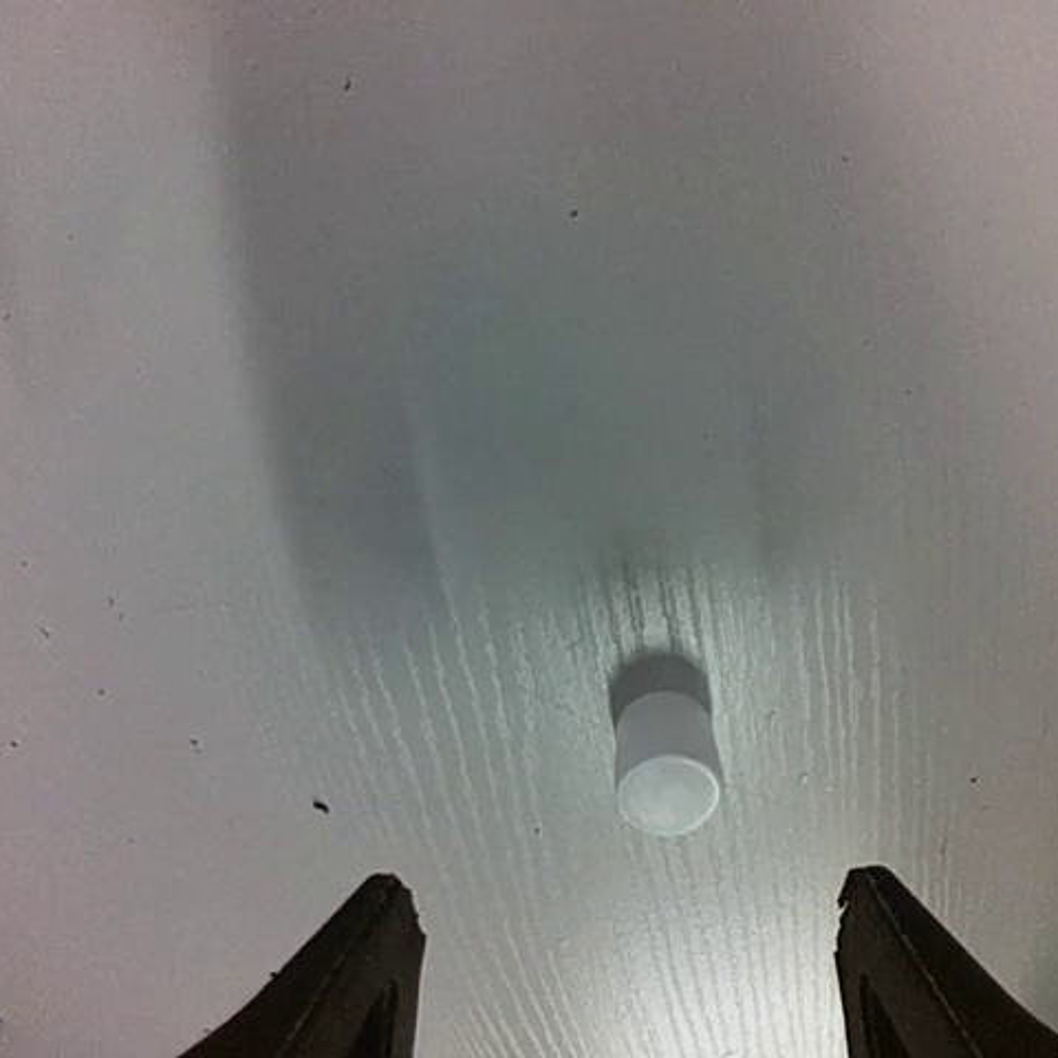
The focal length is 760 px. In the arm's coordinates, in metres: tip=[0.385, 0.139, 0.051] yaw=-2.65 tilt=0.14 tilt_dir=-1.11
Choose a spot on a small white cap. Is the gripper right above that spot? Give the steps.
Small white cap: pixel (666, 761)
Going straight down, the gripper lands at: (625, 752)
Error right in the picture ~ 0.008 m
Error up in the picture ~ -0.001 m
Picture right, in the arm's axes = (cos(yaw), sin(yaw)) = (cos(-2.65), sin(-2.65)) = (-0.882, -0.472)
Picture up, in the arm's axes = (-sin(yaw), cos(yaw)) = (0.472, -0.882)
Move = error right * picture right + error up * picture up = 0.008 * (-0.882, -0.472) + (-0.001) * (0.472, -0.882) = (-0.008, -0.003) m
New position = tip + move = (0.385, 0.139) + (-0.008, -0.003) = (0.377, 0.136) m
Distance to move = sqrt((-0.008)**2 + (-0.003)**2) = 0.009 m
Lined up (within 0.02 m)? 0.009 < 0.02, so yes
